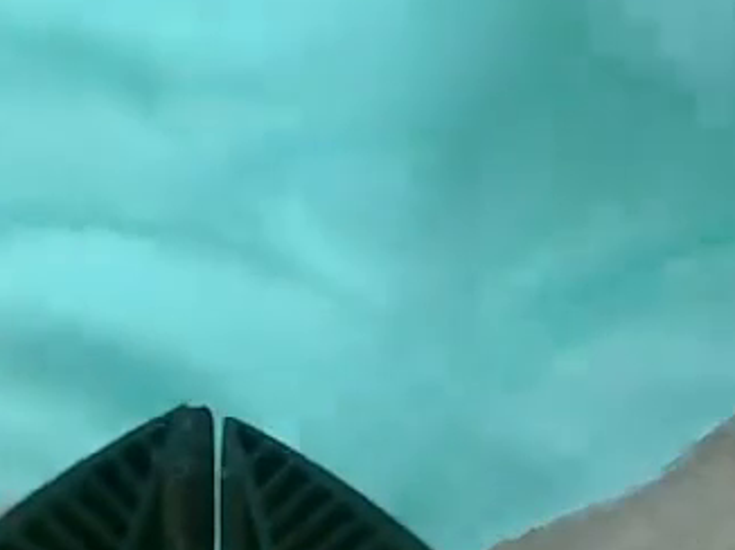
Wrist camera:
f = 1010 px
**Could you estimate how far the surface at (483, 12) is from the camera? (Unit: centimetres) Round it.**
Looks like 16 cm.

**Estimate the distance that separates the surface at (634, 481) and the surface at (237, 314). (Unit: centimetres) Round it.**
Roughly 8 cm in a straight line.

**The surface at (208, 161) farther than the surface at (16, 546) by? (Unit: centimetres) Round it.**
Estimated 7 cm.

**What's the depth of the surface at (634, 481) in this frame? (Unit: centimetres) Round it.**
Depth: 20 cm.

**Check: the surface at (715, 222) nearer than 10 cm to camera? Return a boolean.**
False

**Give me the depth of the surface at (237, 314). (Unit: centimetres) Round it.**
I'd say 18 cm.

